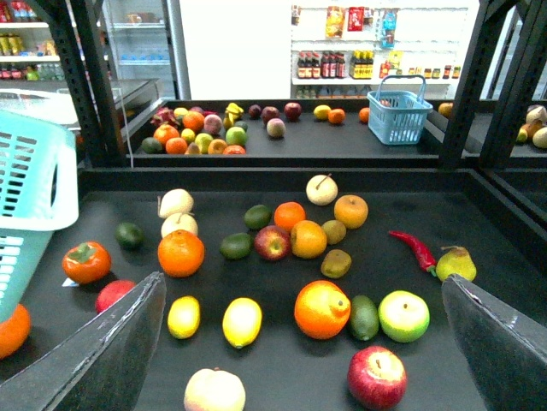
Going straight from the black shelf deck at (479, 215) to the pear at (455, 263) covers 32.3 cm.
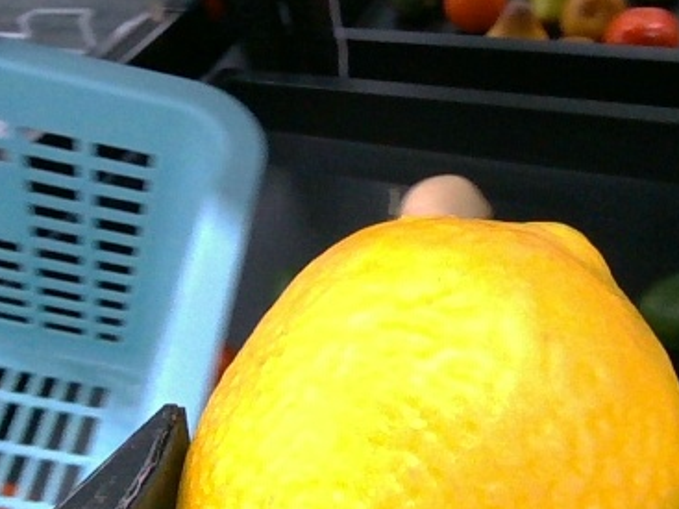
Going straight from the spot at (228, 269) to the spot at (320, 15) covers 64.8 cm.
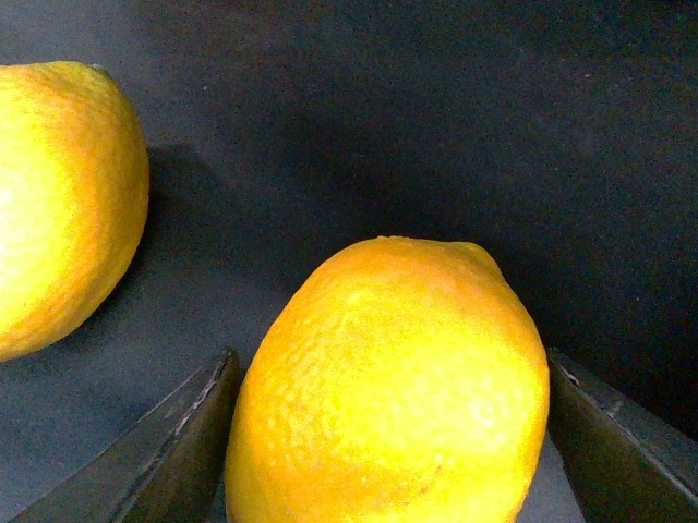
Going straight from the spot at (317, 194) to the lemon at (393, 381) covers 9.1 cm.
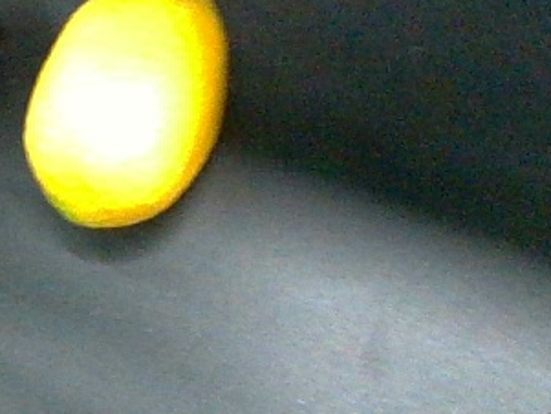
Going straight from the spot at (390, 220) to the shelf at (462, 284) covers 2.9 cm.
